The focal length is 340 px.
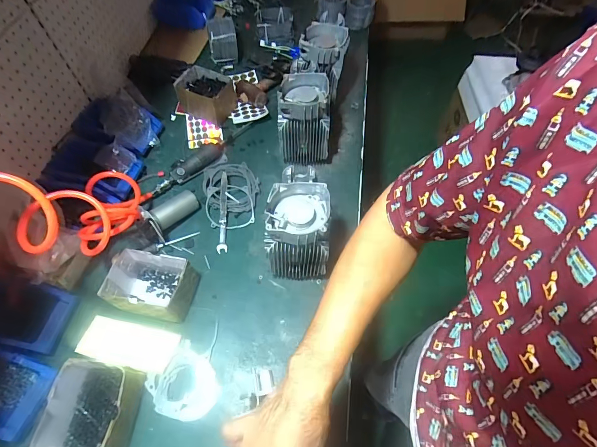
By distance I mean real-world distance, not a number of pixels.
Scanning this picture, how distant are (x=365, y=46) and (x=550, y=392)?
1361mm

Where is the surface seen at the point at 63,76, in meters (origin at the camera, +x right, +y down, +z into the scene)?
(-0.558, -0.349, 0.803)

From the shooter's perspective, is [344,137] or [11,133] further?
[344,137]

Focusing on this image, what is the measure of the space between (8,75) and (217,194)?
1.531 ft

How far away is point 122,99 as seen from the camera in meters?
0.848

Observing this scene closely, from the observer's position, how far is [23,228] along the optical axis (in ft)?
1.677

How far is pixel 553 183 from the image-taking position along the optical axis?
199 mm

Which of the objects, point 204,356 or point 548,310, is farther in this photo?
point 204,356

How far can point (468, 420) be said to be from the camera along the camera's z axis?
0.941 ft

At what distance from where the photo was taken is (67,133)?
825mm

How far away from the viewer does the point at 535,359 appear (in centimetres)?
19.8

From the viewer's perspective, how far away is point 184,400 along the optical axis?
620mm

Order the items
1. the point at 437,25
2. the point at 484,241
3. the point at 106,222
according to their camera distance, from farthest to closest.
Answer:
1. the point at 437,25
2. the point at 106,222
3. the point at 484,241

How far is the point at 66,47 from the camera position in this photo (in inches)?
31.23

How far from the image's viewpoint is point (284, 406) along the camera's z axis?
1.239ft

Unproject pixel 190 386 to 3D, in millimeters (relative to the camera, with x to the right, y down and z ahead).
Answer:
(-203, 306, 633)

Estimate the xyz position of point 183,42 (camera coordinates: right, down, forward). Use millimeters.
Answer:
(-432, -678, 1267)

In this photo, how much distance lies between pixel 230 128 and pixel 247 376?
0.645m

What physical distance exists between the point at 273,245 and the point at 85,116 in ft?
2.035

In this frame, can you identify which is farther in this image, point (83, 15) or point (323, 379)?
point (83, 15)

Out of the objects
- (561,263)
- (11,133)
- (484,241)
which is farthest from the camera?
(11,133)

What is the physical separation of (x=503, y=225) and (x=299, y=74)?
2.165 feet

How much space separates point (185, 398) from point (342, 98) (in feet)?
2.910
